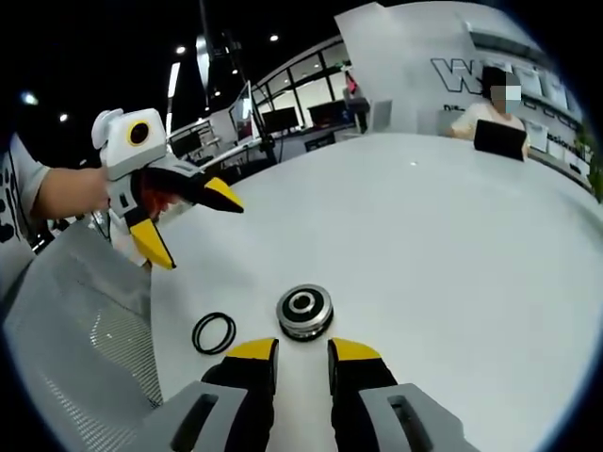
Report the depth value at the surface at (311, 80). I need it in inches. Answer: around 112.5 inches
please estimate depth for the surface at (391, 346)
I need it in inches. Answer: around 4.4 inches
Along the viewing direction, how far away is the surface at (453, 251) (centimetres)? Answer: around 16.3 centimetres
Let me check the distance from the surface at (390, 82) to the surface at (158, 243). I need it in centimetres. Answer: around 268.7 centimetres
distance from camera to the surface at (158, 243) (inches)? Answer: around 4.6 inches
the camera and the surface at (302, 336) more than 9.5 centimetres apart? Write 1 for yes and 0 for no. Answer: 1
